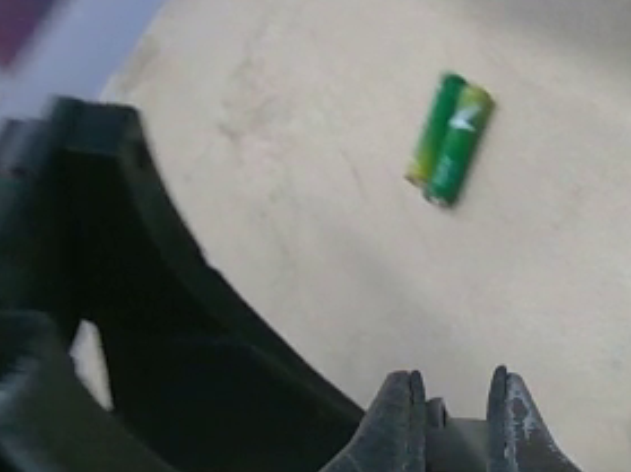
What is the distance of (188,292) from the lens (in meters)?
0.21

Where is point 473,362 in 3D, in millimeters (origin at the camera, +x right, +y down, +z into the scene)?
(47, 38, 261)

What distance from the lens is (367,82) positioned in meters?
0.38

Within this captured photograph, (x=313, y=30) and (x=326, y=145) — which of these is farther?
(x=313, y=30)

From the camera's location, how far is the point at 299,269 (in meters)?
0.36

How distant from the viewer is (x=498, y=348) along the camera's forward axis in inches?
10.09

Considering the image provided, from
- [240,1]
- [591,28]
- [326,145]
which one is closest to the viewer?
[591,28]

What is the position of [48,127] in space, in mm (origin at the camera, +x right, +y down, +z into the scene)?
(-52, -21, 191)

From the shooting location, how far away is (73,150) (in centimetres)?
18.9

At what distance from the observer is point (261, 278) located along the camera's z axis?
1.234 feet

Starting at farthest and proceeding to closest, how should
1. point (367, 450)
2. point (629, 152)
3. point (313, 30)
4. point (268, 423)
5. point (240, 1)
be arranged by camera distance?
point (240, 1), point (313, 30), point (629, 152), point (268, 423), point (367, 450)

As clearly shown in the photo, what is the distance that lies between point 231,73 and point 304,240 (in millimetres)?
162

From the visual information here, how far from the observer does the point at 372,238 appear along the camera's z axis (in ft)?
1.08

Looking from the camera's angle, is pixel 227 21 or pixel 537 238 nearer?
pixel 537 238

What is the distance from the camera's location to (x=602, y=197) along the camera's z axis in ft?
0.83

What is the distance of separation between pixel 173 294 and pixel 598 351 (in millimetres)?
110

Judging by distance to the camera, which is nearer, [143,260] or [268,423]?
[143,260]

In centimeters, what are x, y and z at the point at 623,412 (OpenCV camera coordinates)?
(7.7, 4.5, 21.4)

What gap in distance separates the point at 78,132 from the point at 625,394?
0.14 m

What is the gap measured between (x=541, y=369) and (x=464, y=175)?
0.09 metres

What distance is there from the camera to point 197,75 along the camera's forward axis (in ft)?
1.73

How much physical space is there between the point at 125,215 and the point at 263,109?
25.7 cm

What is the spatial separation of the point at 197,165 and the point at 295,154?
3.37 inches
